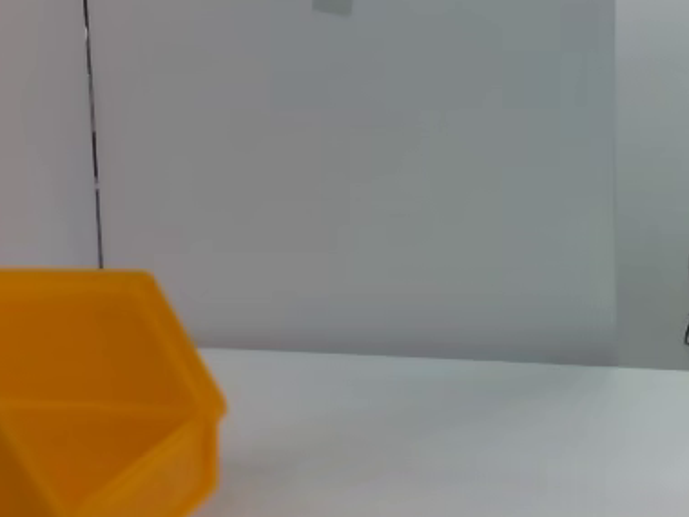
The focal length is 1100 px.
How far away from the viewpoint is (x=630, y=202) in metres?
2.536

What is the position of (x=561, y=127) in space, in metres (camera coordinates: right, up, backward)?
(0.152, 0.092, -0.770)

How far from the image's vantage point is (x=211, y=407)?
49.0cm

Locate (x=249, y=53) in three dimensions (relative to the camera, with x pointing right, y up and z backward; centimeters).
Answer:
(-7.1, 15.3, -82.1)

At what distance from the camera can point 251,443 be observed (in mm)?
631

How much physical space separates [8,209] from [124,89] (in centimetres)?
13.6

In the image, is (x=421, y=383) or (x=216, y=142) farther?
(x=216, y=142)

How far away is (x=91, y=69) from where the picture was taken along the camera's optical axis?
857 millimetres

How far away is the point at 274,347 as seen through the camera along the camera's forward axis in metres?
0.850

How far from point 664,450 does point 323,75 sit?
0.370m

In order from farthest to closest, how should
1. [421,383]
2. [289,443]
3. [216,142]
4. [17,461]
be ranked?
[216,142]
[421,383]
[289,443]
[17,461]

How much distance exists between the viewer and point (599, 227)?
30.38 inches

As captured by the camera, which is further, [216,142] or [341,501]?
[216,142]

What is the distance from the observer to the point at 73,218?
0.874m

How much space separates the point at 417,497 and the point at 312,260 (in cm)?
31.3

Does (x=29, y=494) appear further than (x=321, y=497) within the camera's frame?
No

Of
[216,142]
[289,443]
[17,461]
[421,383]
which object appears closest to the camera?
[17,461]

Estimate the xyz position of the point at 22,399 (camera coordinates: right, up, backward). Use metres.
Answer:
(-0.145, -0.063, -0.509)

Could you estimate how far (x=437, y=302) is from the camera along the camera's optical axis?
811mm

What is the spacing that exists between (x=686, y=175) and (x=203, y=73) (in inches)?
73.43

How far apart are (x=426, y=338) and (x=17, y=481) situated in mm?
477

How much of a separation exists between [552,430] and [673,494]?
0.104m

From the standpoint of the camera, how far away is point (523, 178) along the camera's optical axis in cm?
78.1
